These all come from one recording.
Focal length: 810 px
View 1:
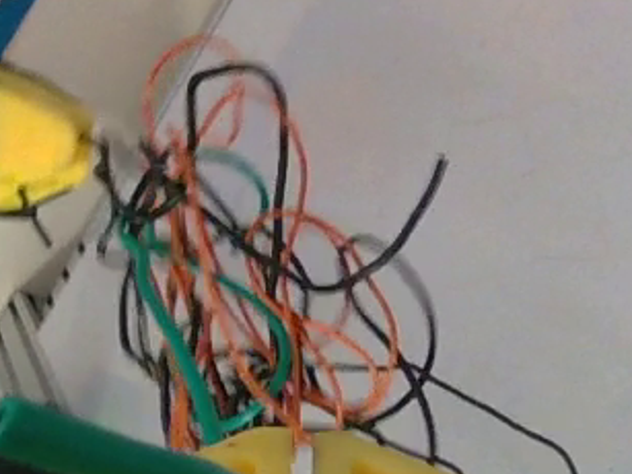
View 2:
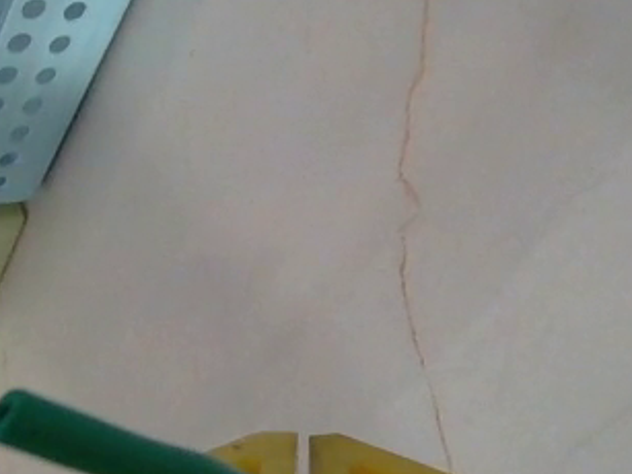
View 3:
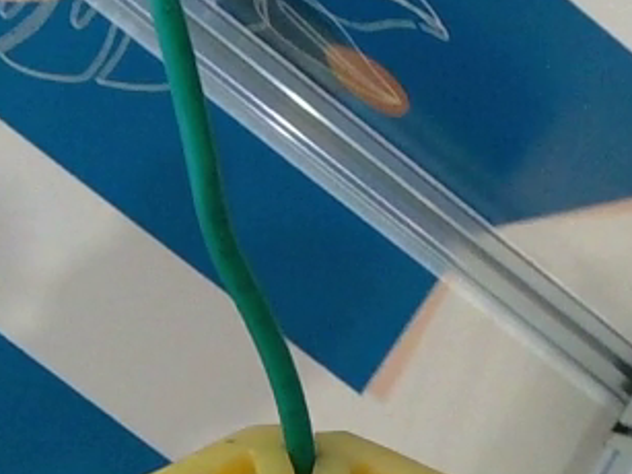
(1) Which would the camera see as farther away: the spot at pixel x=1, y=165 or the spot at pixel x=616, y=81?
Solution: spot at pixel x=1, y=165
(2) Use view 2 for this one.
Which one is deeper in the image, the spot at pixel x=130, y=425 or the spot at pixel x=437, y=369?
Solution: spot at pixel x=130, y=425
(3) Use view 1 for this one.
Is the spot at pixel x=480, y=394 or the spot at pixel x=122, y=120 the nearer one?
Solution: spot at pixel x=480, y=394
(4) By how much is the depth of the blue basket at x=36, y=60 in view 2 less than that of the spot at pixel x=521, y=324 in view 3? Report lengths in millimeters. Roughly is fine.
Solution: 306
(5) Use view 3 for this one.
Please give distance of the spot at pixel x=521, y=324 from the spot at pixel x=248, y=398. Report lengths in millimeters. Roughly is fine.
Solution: 200
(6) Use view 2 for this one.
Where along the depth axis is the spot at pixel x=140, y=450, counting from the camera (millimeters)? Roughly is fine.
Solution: 50
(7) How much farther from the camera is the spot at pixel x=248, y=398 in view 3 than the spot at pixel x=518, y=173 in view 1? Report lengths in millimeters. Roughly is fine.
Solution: 173
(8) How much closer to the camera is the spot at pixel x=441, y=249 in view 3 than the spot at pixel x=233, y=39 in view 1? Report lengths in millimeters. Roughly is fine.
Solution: 110
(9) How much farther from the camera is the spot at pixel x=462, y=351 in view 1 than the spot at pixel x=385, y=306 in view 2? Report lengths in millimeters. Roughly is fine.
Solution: 135
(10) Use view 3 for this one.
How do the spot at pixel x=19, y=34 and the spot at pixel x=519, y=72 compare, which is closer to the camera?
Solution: spot at pixel x=519, y=72
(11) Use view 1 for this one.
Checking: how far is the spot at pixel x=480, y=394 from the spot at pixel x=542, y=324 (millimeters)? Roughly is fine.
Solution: 38
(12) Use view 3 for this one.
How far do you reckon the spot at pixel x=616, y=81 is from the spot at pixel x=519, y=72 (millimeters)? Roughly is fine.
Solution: 50
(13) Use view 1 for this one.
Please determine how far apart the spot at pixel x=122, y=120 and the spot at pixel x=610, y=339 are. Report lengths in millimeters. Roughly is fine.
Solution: 608
